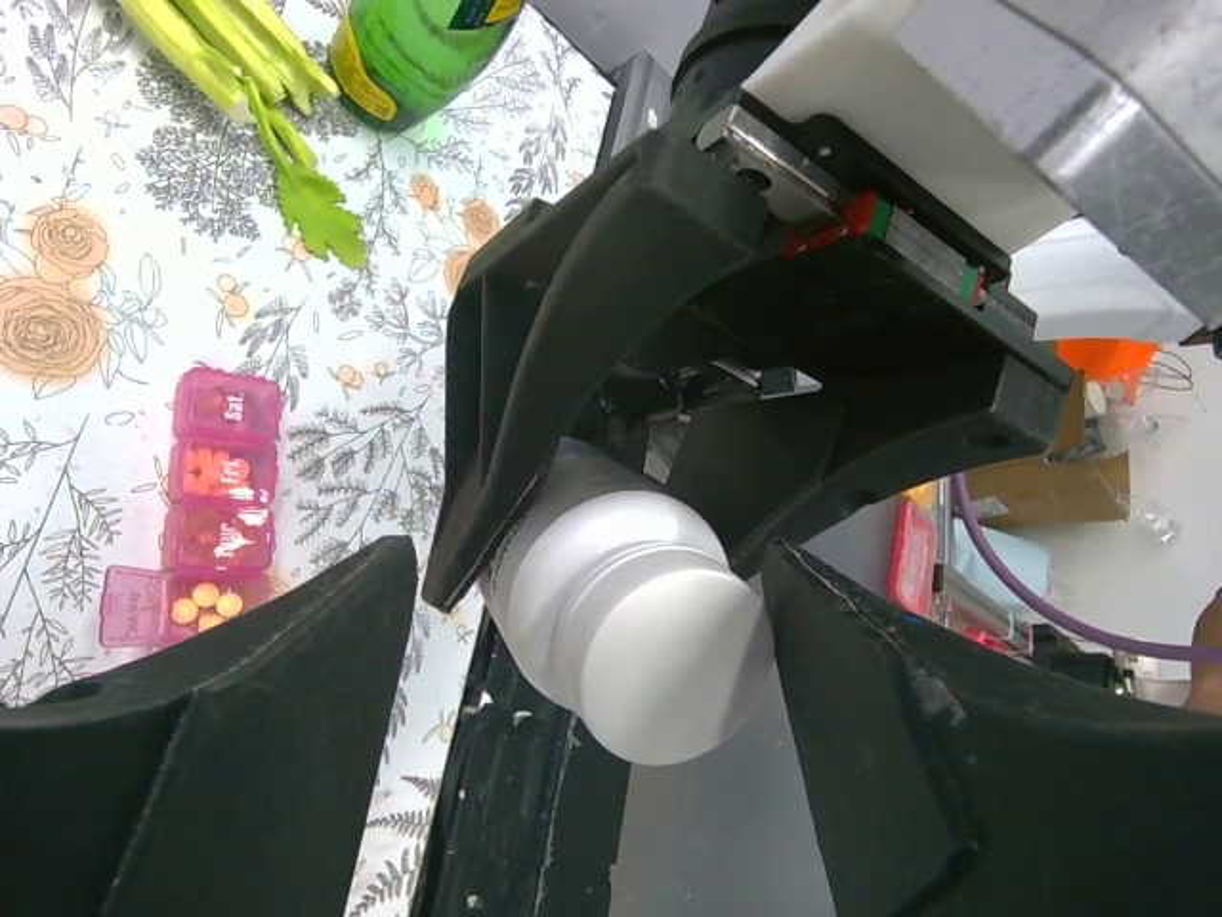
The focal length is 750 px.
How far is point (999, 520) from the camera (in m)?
2.141
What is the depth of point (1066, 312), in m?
0.358
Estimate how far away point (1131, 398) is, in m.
2.003
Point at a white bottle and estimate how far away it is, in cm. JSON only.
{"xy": [625, 619], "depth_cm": 12.9}
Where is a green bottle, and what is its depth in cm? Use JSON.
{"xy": [405, 56], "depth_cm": 36.4}
